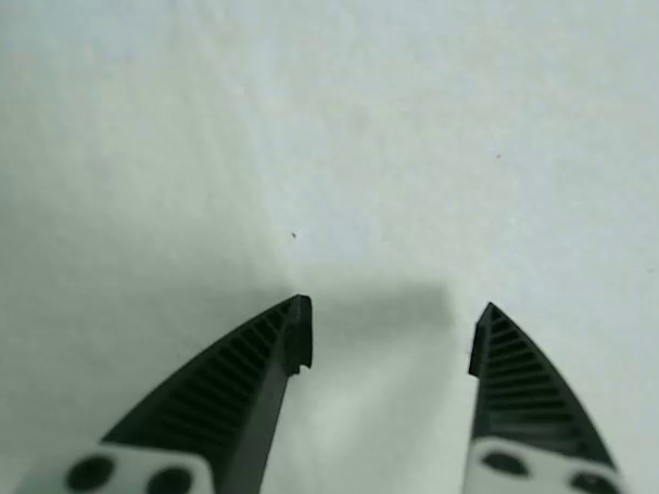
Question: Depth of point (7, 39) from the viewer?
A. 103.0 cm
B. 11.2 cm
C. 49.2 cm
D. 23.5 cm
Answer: B

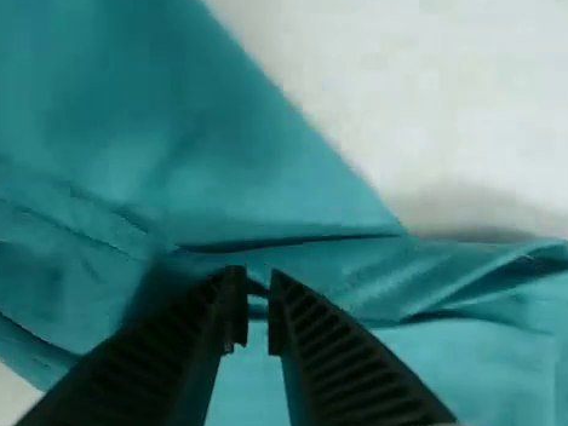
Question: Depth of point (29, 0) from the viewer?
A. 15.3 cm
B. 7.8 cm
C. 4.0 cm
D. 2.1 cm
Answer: A

